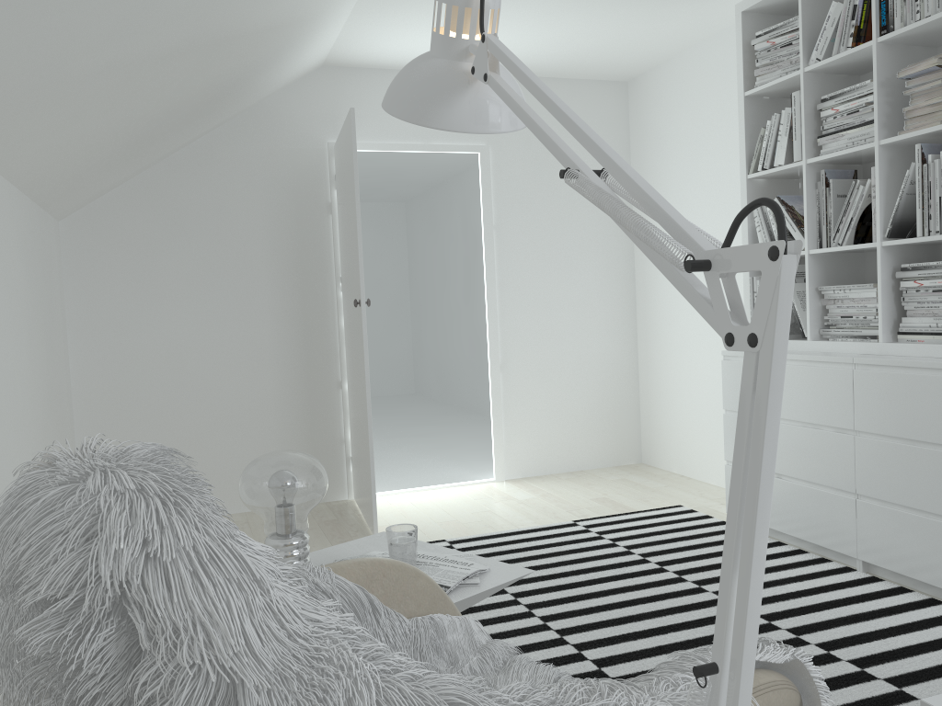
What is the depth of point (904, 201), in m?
2.950
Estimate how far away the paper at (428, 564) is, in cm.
172.9
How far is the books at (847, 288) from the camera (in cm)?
332.5
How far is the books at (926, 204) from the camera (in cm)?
291.4
